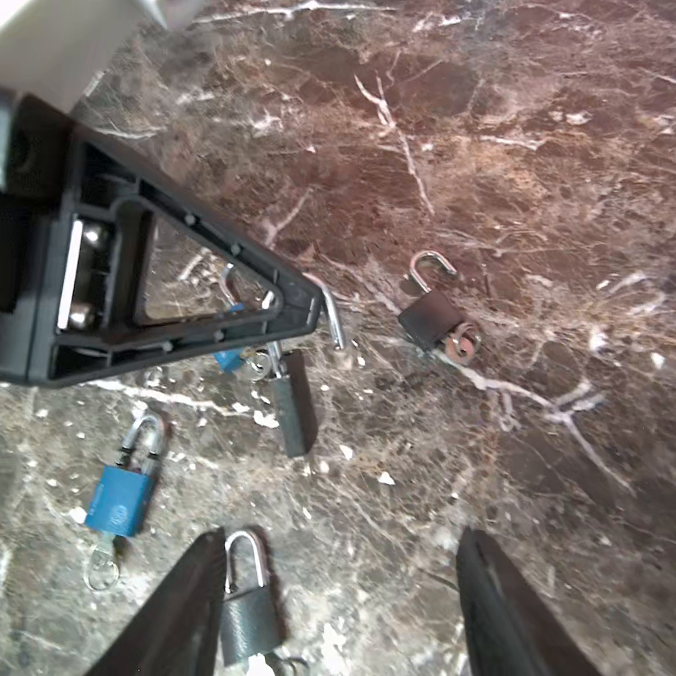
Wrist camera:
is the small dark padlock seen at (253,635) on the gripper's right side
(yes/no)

No.

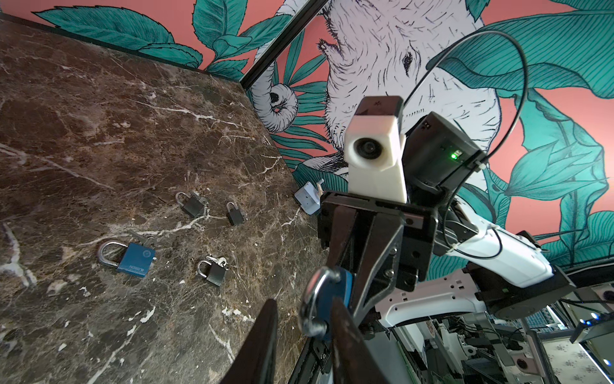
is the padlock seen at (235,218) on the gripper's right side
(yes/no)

No.

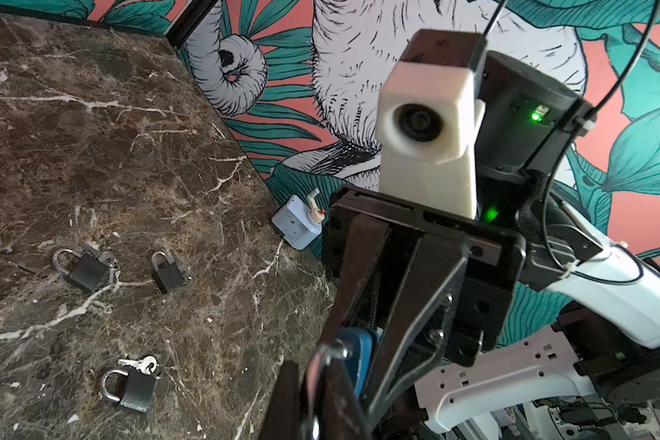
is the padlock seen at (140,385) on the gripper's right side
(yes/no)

No.

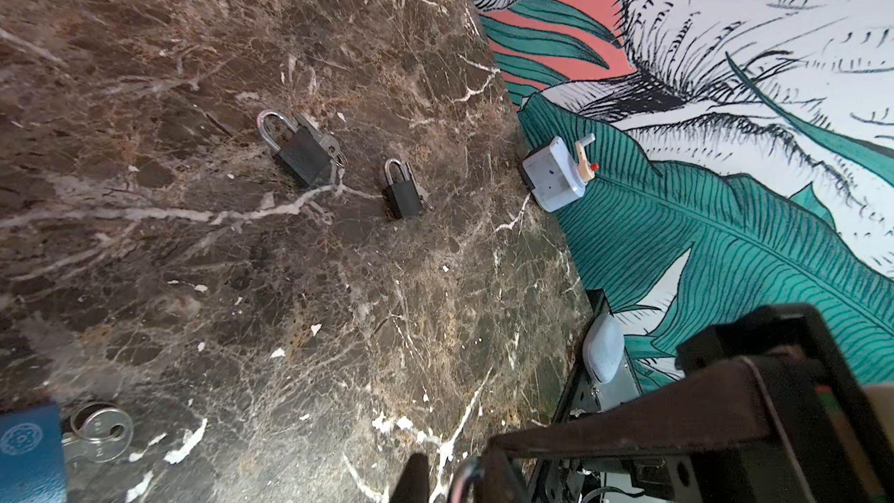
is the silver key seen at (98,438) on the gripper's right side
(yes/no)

No.

